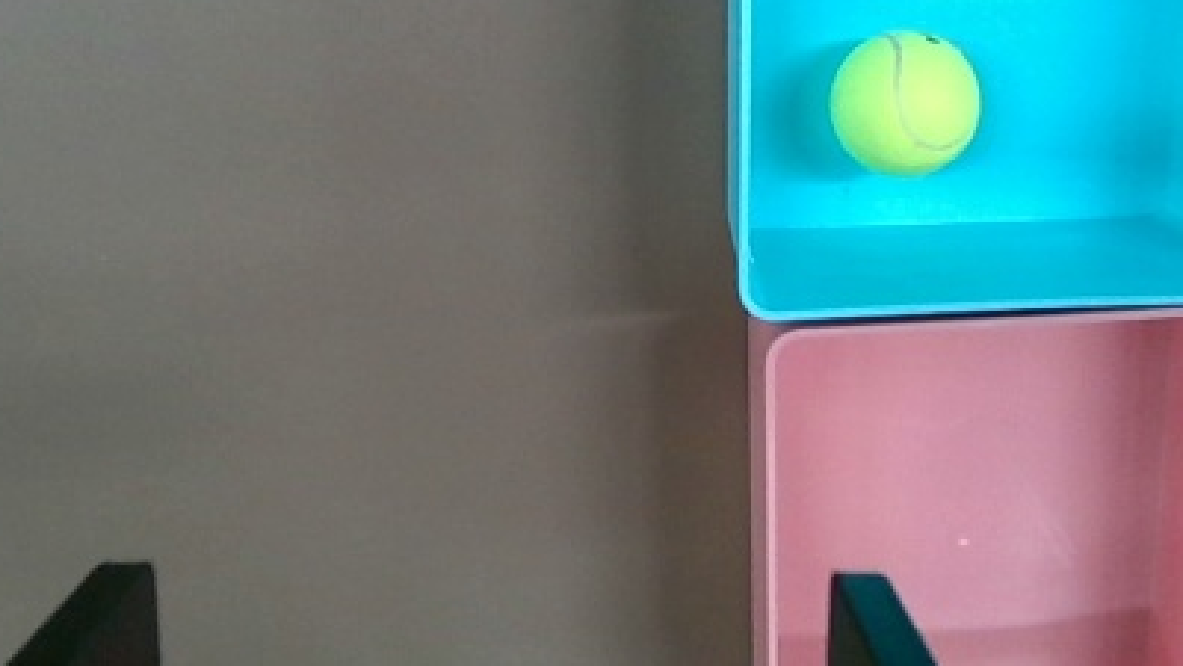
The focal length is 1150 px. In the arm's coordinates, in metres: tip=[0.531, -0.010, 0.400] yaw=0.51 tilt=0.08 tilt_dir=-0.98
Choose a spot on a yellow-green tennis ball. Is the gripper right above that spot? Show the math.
Yellow-green tennis ball: pixel (903, 102)
Spot straight below the gripper: (542, 138)
Offset right in the picture ≈ 0.158 m
Offset up in the picture ≈ 0.024 m
Picture right, in the arm's axes = (cos(yaw), sin(yaw)) = (cos(0.51), sin(0.51)) = (0.873, 0.488)
Picture up, in the arm's axes = (-sin(yaw), cos(yaw)) = (-0.488, 0.873)
Move = offset right × picture right + offset up × picture up = 0.158 × (0.873, 0.488) + 0.024 × (-0.488, 0.873) = (0.126, 0.098) m
Target = tip + move = (0.531, -0.010) + (0.126, 0.098) = (0.657, 0.088) m
Length of the move = √(0.126² + 0.098²) = 0.160 m
Lined up (within 0.02 m)? 0.160 ≥ 0.02, so no
